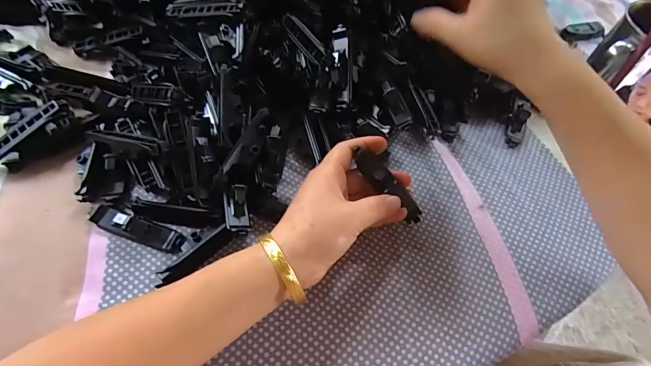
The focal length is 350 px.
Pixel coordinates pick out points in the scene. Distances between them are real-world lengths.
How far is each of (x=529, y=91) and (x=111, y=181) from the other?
0.34 metres

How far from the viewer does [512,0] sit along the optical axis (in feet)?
0.76

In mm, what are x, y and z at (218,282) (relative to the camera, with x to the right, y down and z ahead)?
(-65, 61, 216)

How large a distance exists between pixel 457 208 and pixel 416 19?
168 millimetres

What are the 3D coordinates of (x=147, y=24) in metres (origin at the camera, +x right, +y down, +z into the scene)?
(-0.190, -0.171, 0.383)

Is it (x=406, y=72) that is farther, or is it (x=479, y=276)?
(x=406, y=72)

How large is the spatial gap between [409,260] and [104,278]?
0.24 m

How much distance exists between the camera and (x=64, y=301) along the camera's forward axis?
10.22 inches

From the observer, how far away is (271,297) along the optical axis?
225mm

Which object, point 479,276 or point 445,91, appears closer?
point 479,276

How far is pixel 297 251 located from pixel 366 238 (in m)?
0.09

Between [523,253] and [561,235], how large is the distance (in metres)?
0.04

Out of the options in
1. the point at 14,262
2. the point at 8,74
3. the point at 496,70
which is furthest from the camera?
the point at 8,74

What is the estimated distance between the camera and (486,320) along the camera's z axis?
266 millimetres

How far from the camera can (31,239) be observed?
0.930 ft

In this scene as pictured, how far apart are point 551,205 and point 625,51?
173 millimetres

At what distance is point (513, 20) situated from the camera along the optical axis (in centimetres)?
23.0

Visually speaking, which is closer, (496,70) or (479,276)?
(496,70)

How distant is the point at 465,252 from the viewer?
0.29 metres

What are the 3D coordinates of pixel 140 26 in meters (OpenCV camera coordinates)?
(-0.199, -0.169, 0.387)

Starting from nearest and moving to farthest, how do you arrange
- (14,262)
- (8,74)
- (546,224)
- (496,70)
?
(496,70), (14,262), (546,224), (8,74)

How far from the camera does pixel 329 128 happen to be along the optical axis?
33.3 centimetres

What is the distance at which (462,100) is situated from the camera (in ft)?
1.18
